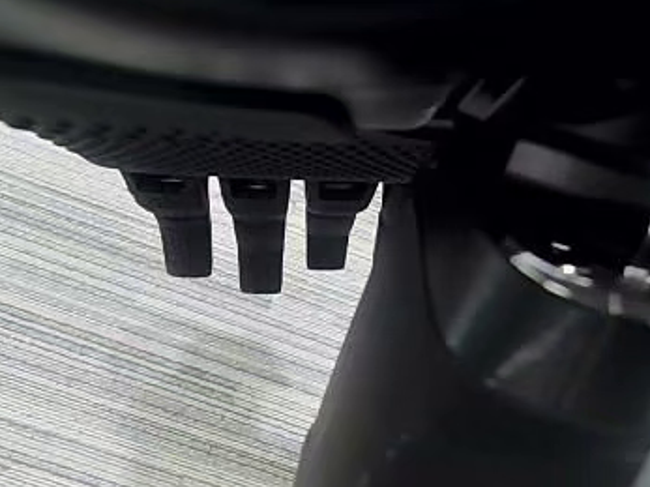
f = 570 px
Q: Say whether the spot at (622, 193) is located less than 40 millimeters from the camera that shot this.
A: no
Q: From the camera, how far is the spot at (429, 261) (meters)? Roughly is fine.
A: 0.08 meters
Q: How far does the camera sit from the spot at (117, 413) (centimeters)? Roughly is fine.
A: 57 centimeters
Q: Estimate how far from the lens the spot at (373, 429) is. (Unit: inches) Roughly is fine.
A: 4 inches
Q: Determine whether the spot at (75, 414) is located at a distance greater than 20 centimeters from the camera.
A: yes
